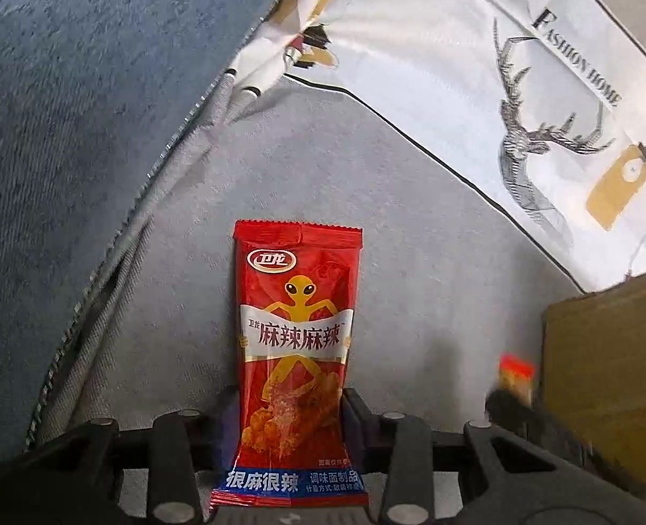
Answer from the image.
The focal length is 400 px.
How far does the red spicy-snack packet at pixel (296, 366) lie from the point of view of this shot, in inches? Close to 5.9 in.
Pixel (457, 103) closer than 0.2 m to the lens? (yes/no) No.
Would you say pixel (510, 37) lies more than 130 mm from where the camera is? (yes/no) Yes.
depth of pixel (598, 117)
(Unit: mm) The camera is 343 mm from pixel (598, 117).
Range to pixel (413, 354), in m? I'd say 0.210 m.
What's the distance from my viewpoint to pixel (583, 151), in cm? Approximately 36.9 cm.
